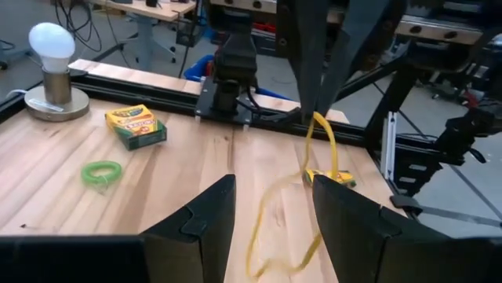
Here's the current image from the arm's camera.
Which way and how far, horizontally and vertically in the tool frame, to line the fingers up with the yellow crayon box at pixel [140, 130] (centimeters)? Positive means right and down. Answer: (-21.1, 7.4)
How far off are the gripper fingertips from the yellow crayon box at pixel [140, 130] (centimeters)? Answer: 39.9
